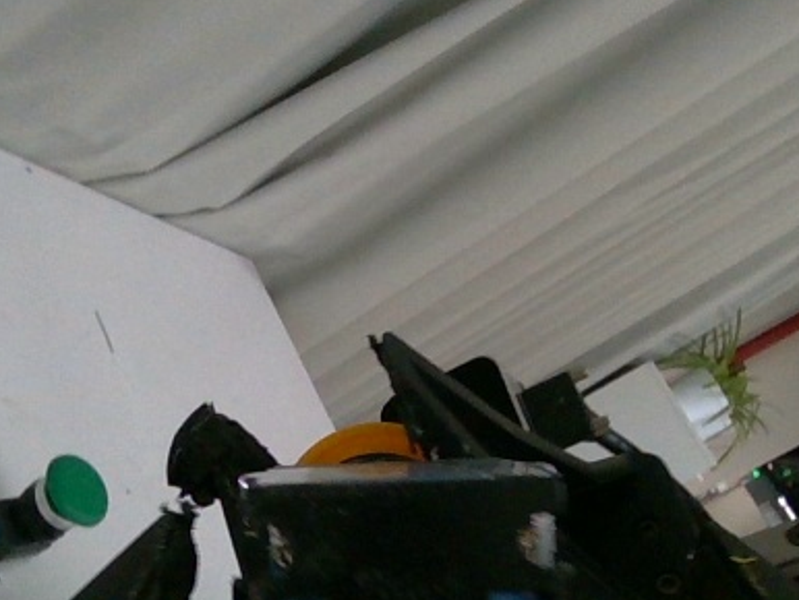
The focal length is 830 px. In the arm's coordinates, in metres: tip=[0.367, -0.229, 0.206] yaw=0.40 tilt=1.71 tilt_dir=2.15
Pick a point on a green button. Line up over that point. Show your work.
Green button: pixel (77, 495)
Where the gripper would land: (429, 516)
Gap right in the picture: about 0.027 m, ignoring height (the point only appears left of the landing spot because of the viewpoint)
Gap up in the picture: about 0.271 m
Picture right, in the arm's axes = (cos(yaw), sin(yaw)) = (cos(0.40), sin(0.40)) = (0.921, 0.389)
Picture up, in the arm's axes = (-sin(yaw), cos(yaw)) = (-0.389, 0.921)
Move = gap right * picture right + gap up * picture up = 0.027 * (0.921, 0.389) + 0.271 * (-0.389, 0.921) = (-0.081, 0.260) m
Goal = tip + move = (0.367, -0.229) + (-0.081, 0.260) = (0.286, 0.031) m
Length of the move = sqrt((-0.081)^2 + 0.260^2) = 0.272 m
Lined up already (within 0.02 m)? 0.272 >= 0.02, so no
